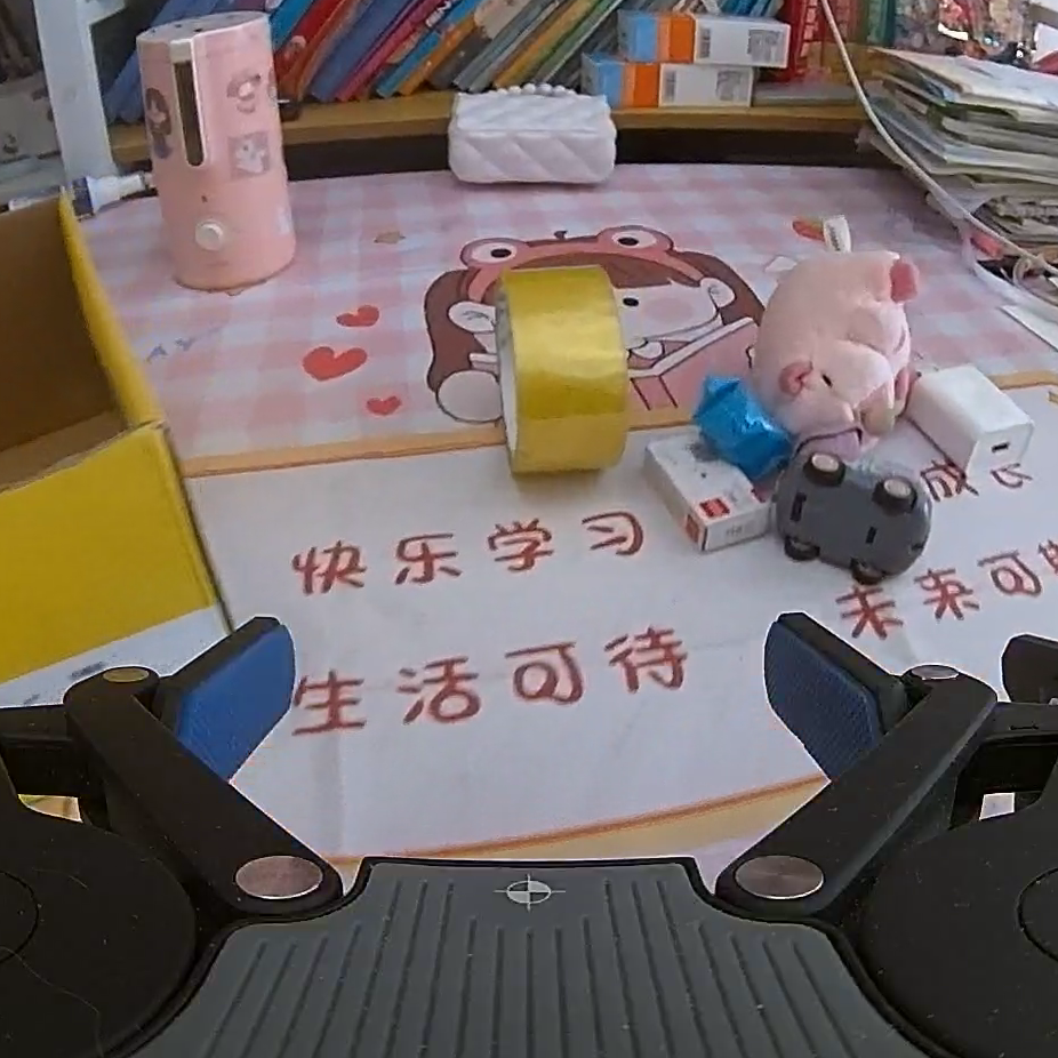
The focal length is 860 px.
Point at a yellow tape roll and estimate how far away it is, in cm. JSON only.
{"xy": [563, 373], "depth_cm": 31.1}
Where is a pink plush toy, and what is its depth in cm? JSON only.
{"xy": [830, 362], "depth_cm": 33.8}
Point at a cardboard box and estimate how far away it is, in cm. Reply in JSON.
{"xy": [703, 491], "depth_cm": 32.8}
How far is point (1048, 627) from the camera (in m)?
0.28
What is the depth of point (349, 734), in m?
0.25
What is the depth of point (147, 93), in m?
0.43
